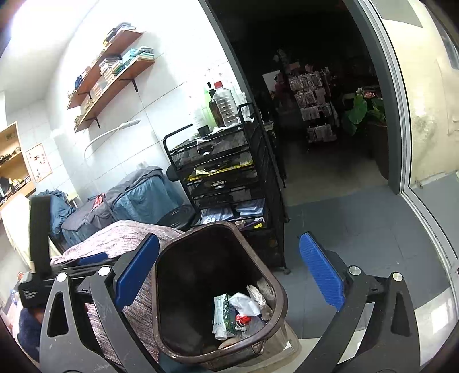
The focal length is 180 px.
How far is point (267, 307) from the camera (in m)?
0.360
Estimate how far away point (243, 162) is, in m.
0.655
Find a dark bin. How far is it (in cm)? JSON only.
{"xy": [209, 262], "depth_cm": 43.4}
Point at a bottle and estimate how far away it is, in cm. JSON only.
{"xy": [223, 99], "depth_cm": 60.0}
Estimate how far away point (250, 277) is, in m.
0.454
